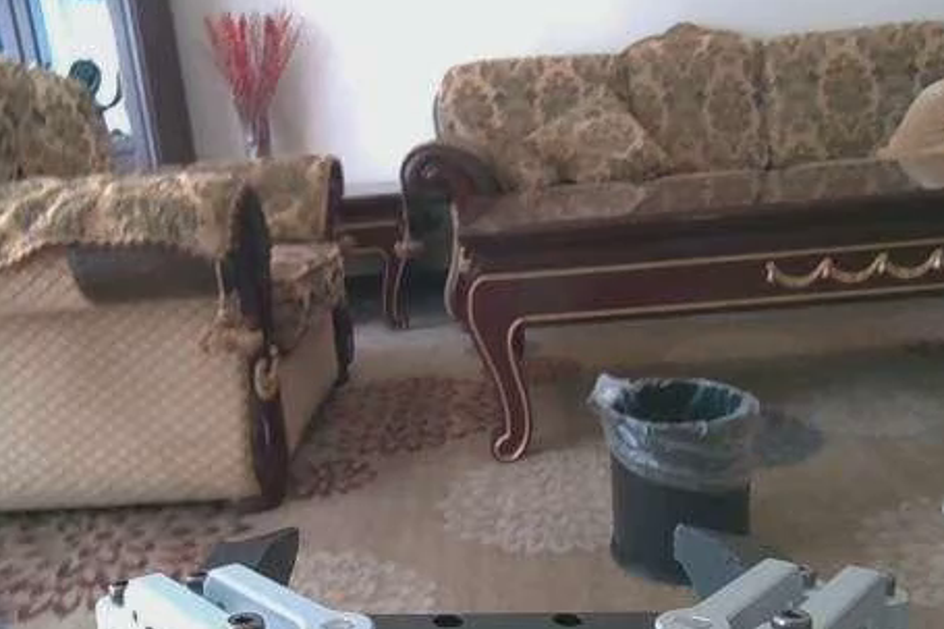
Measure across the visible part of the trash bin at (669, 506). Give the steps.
Physical span: about 33.1 cm
Edges: (667, 580), (675, 380)
Span in the image = sqrt((675 - 667)^2 + (580 - 380)^2) = 200 px
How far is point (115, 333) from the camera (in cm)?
150.3
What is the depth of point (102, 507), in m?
1.717
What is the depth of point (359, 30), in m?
3.522
